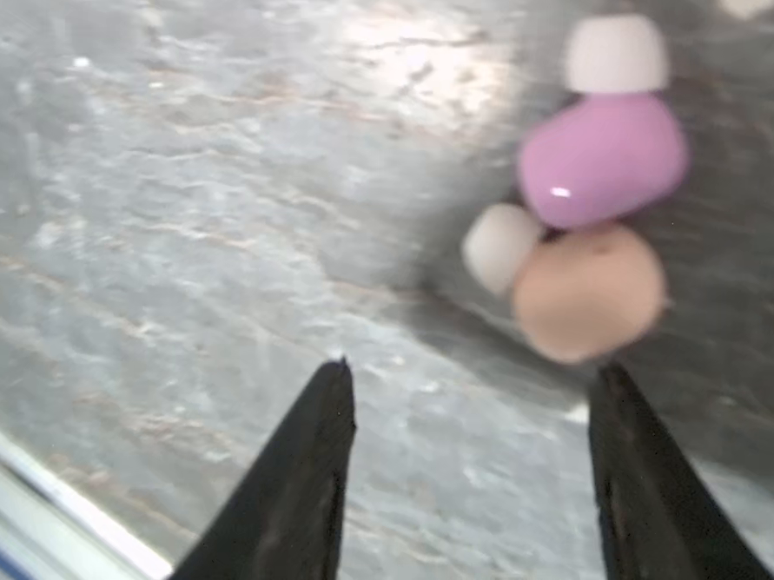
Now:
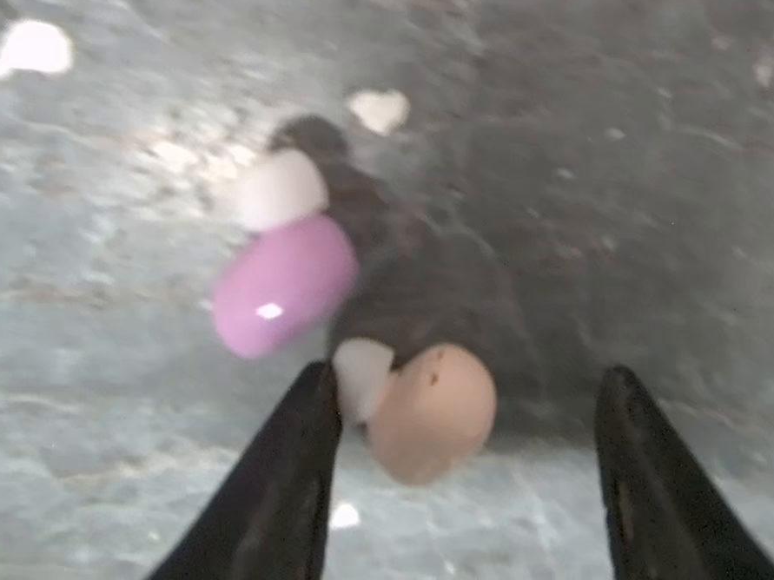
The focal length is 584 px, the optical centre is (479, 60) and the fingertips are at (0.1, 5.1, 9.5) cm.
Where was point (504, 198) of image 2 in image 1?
out of view
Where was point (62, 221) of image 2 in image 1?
[378, 44]
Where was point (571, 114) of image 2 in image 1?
out of view
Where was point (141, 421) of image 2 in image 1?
[410, 255]
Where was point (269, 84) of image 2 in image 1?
out of view
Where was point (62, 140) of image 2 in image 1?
out of view
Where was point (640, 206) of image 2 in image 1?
out of view
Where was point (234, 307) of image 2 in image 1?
[534, 173]
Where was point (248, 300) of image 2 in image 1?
[549, 170]
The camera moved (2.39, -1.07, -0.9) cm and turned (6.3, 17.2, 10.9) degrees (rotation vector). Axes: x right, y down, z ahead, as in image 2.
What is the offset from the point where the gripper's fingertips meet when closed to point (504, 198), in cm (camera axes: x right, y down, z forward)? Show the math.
Same point in image 1: out of view, so can't triangulate
Depth by eye ≈ 9.1 cm
Right of the camera = (x - centre x) * depth / focal length = (504 - 479) * 9.1 / 584 = 0.4 cm
Down from the camera = (y - centre y) * depth / focal length = (198 - 60) * 9.1 / 584 = 2.2 cm
Offset = (right, down, depth) - fingertips = (0.4, 2.2, 9.1) - (0.1, 5.1, 9.5) = (0.3, -2.9, -0.4) cm
If I closed now, would that point be between the fingertips? no
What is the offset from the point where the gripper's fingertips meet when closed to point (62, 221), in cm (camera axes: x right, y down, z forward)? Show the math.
Same point in image 1: (378, 44)
Lens distortion: small
Without the rotation = (378, 44) rotated by (-6.3, -17.2, -10.9) degrees = (186, 150)
Parallax in x = 186 - 62 = 124 px
Pixels from centre = 186 - 479 = -293 px
Depth = (focal length * move right - pixels from centre * move ahead) / parallax = (584 * 2.39 - (-293) * (-0.9)) / 124 = (1395.76 - 263.7) / 124 = 1132.06 / 124 = 9.1 cm
Right of the camera = (x - centre x) * depth / focal length = (62 - 479) * 9.1 / 584 = -6.5 cm
Down from the camera = (y - centre y) * depth / focal length = (221 - 60) * 9.1 / 584 = 2.5 cm
Offset = (right, down, depth) - fingertips = (-6.5, 2.5, 9.1) - (0.1, 5.1, 9.5) = (-6.6, -2.6, -0.4) cm
If I closed now, would that point be between the fingertips? no
